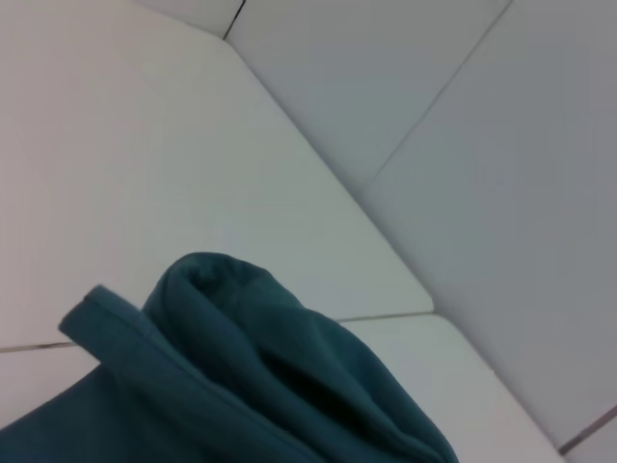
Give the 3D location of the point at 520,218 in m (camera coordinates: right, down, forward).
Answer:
(0.243, -0.019, 0.660)

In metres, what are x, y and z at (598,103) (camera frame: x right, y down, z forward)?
(0.304, -0.135, 0.609)

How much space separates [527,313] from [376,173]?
0.881 feet

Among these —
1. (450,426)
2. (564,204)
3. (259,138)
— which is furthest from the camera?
(259,138)

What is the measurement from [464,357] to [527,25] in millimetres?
376

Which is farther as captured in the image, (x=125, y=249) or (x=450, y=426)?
(x=450, y=426)

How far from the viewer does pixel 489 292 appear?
679 millimetres

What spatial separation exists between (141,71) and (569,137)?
0.49 metres

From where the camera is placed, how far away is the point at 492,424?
1.890 feet

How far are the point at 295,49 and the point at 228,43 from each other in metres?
0.14

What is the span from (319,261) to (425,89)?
0.29m

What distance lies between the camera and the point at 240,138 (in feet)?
2.40

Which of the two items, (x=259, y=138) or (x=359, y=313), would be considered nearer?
(x=359, y=313)

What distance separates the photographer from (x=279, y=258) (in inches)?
22.62

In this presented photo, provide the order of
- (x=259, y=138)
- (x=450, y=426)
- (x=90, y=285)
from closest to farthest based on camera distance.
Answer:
(x=90, y=285)
(x=450, y=426)
(x=259, y=138)

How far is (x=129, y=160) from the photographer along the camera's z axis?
0.55 m

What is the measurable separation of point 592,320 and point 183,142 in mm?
465

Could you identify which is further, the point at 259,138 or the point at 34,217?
the point at 259,138

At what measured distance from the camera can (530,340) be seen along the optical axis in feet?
2.12

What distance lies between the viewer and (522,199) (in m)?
0.66

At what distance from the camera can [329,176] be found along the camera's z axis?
0.81m

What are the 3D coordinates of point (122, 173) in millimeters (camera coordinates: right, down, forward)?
(-160, -55, 525)

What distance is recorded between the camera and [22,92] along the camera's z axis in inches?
20.86
